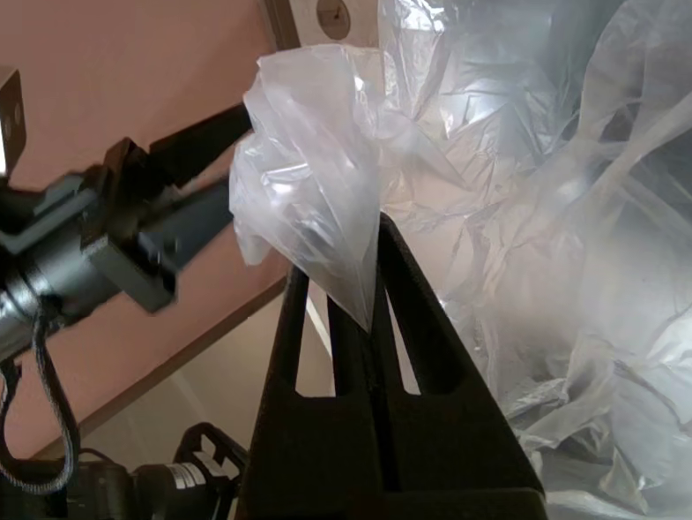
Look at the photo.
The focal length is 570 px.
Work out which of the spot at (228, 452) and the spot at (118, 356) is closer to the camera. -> the spot at (228, 452)
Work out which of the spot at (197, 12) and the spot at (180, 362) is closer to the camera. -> the spot at (197, 12)
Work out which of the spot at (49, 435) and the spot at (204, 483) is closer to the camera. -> the spot at (204, 483)
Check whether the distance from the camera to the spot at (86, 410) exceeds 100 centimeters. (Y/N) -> N
